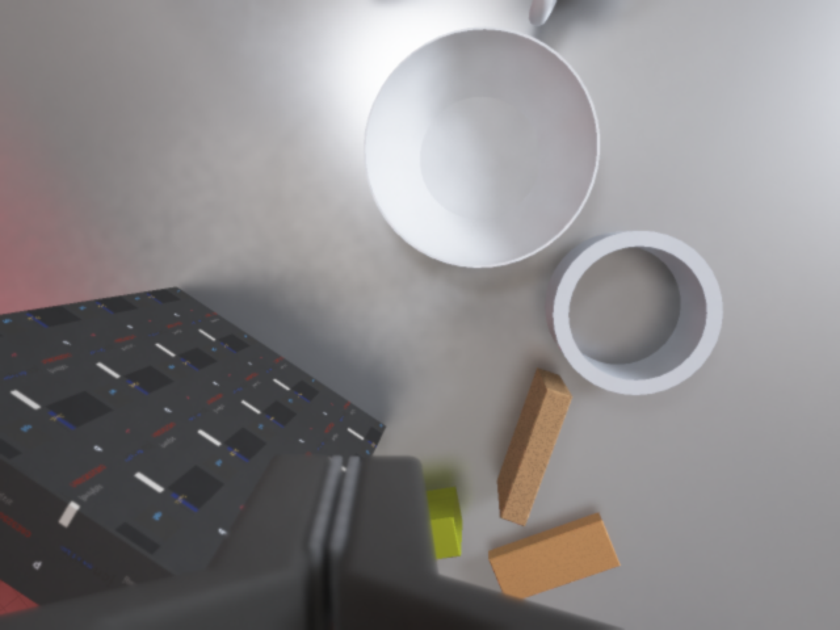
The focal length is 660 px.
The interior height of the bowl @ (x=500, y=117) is 4.3 centimeters.
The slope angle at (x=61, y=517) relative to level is 0 deg.
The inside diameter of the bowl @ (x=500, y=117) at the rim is 12.9 centimeters.
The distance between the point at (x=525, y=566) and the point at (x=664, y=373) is 15.8 centimeters.
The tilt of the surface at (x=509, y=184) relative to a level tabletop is 0 deg.
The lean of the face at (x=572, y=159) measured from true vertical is 36 deg.
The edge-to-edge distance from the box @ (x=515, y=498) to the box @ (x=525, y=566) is 3.4 centimeters.
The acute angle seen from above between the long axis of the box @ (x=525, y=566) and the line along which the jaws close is 23 deg.
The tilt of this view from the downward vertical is 8 deg.
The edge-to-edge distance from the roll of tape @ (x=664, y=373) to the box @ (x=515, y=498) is 1.1 centimeters.
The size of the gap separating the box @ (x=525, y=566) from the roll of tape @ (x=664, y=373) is 9.0 centimeters.
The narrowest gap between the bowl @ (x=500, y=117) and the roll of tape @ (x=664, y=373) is 1.6 centimeters.
